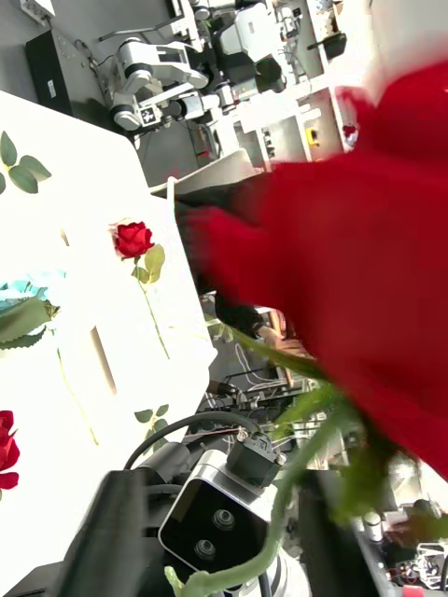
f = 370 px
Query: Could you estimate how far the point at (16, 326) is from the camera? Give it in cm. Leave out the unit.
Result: 41
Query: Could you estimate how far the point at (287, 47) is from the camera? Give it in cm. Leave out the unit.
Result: 350
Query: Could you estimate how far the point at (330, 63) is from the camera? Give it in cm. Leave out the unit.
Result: 343
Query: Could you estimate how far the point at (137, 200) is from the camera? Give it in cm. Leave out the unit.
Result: 80
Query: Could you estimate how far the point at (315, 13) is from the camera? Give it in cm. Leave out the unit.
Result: 344
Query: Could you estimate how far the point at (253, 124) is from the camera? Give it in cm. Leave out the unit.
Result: 358
